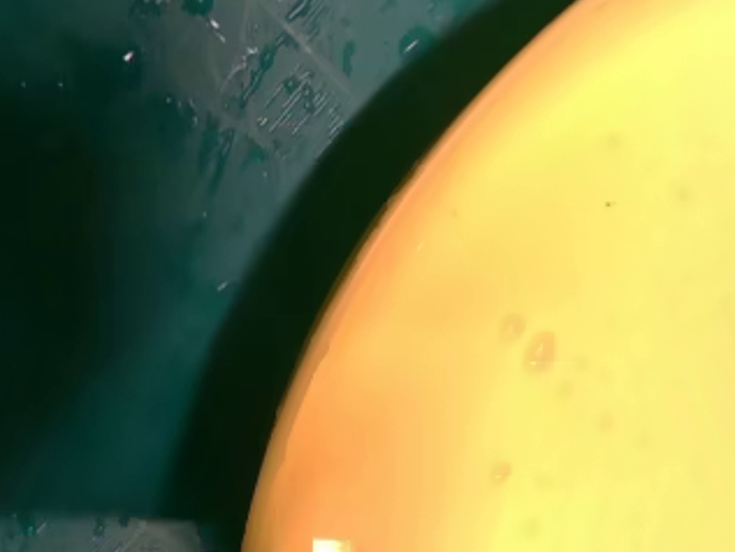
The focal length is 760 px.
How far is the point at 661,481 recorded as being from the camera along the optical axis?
12.5 cm

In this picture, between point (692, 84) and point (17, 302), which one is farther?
point (692, 84)

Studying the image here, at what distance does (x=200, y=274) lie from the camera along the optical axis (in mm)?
96

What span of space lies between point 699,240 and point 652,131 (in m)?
0.018

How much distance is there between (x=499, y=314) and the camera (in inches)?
4.24

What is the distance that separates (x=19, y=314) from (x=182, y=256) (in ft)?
0.071

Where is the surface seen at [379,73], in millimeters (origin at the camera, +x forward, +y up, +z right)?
(99, 26, 1)

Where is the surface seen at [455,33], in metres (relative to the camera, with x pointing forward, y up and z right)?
(0.101, 0.031, 0.011)

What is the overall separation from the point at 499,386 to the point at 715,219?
0.129 ft

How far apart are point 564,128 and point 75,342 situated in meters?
0.070

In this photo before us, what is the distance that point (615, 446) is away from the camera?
0.120 m

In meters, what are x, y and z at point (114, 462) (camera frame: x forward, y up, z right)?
(0.098, -0.025, -0.034)

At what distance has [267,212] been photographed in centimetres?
9.8

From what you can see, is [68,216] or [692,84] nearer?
[68,216]

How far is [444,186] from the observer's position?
0.333ft

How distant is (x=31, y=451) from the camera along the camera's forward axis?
3.67 inches

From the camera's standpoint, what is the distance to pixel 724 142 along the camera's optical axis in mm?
115

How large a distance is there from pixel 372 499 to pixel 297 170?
0.155 feet

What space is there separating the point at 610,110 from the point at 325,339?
4.8 centimetres

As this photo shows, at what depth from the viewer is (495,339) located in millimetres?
108
